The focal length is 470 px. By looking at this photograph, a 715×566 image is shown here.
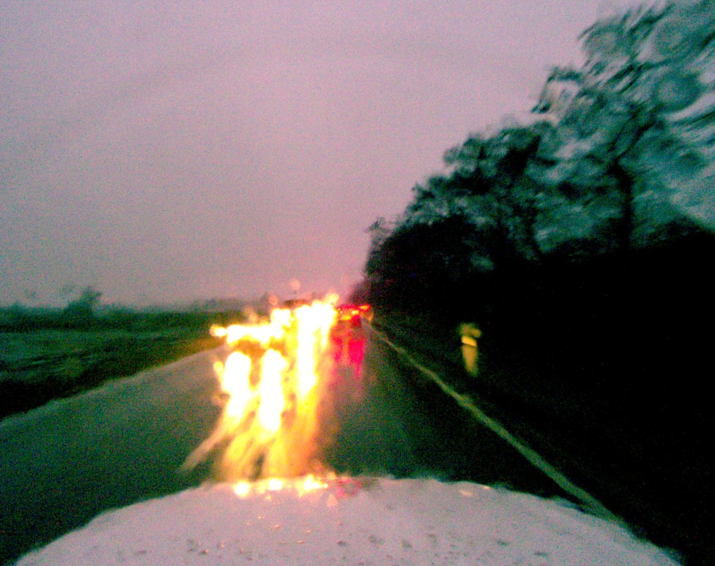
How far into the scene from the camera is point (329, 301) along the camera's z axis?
24.0 meters

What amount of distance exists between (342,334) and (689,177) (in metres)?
16.0

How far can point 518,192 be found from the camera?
24.1 metres

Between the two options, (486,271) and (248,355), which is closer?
(248,355)

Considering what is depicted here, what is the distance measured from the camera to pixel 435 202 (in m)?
29.8

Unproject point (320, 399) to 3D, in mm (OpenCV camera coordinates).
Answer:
(-612, 1856, 7378)

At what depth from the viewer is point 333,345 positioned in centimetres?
2393

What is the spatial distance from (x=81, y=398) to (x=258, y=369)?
9.56 meters

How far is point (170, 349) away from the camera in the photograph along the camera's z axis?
19.2 m

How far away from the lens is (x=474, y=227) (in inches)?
960

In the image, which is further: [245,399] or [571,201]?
[571,201]

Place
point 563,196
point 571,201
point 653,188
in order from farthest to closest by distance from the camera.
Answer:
point 571,201 > point 563,196 > point 653,188

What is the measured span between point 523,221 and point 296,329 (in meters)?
21.8

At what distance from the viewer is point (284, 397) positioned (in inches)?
288

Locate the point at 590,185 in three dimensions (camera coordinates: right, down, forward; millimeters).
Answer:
(6965, -2873, 14496)

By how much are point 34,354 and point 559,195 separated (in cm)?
3049

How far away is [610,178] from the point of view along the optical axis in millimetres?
14605

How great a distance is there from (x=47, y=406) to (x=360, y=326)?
1714cm

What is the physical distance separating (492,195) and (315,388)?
16.7 metres

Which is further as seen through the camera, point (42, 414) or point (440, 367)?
point (440, 367)

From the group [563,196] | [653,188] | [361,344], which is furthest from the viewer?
[361,344]

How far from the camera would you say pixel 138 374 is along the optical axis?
40.0ft

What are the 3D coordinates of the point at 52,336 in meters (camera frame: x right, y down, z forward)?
(-6.52, 1.13, 9.56)
